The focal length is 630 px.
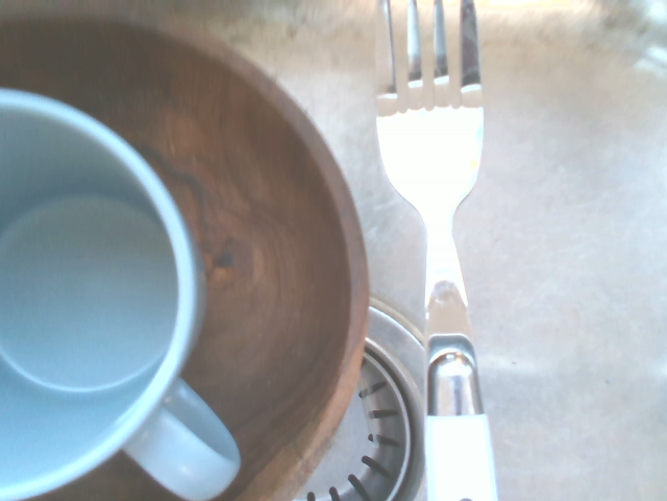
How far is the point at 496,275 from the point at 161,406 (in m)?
0.14

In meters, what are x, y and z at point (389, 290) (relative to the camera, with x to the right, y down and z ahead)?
(0.020, 0.017, 0.237)

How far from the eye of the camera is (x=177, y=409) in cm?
16.0

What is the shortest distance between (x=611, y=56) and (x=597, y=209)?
5.9cm

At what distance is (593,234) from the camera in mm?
242

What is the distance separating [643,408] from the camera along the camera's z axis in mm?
238

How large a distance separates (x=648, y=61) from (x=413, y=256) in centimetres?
11.9

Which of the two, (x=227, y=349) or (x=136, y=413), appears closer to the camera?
(x=136, y=413)

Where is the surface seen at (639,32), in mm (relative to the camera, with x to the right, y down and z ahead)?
(117, -82, 245)

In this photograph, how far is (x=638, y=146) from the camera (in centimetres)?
24.5

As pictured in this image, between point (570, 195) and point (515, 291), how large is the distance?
4.3 centimetres

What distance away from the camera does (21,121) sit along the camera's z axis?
0.15 metres

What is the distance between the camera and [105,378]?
0.669 ft

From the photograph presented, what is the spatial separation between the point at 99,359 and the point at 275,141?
0.09 m

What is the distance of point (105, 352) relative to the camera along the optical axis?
205mm

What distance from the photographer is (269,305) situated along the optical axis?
0.718 feet

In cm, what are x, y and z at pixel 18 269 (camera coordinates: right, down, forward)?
(-10.0, 0.8, 20.2)

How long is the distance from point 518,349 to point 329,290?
0.269 feet

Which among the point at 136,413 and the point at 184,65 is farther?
the point at 184,65

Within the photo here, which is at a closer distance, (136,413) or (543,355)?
(136,413)

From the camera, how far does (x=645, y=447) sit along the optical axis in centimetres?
23.7
